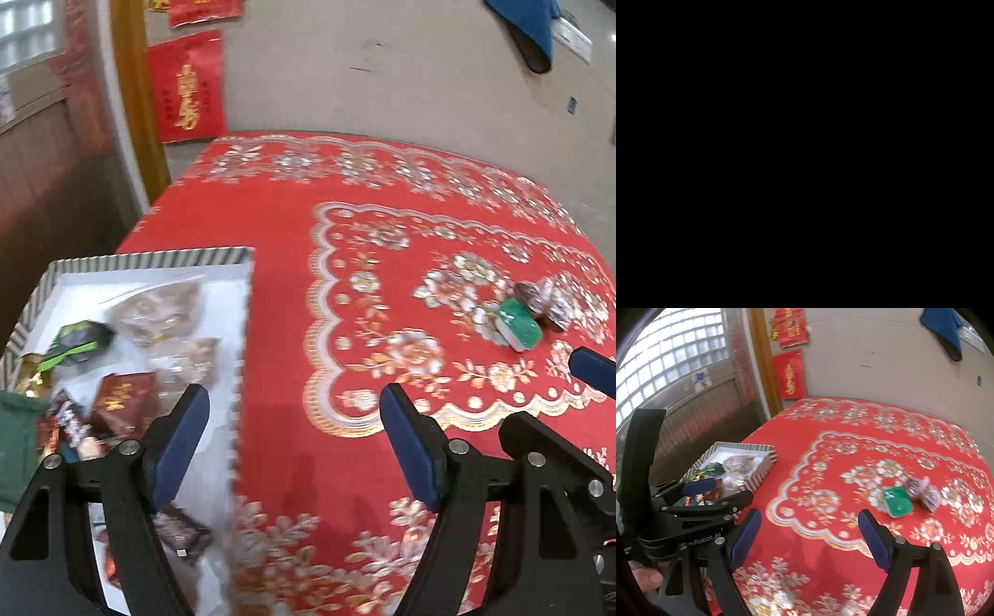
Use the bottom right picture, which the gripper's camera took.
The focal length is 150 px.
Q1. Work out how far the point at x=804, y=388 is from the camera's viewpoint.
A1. 62.2 cm

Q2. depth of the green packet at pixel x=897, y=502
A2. 19.0 cm

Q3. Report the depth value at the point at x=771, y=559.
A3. 17.3 cm

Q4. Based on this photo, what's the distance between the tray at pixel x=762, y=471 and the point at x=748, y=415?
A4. 51.0 cm

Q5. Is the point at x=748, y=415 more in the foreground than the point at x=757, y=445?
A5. no

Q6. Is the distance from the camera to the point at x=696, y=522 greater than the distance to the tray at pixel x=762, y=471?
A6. no

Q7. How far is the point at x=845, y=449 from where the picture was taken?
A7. 32.0 cm

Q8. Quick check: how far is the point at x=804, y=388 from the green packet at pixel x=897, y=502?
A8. 64.0 cm

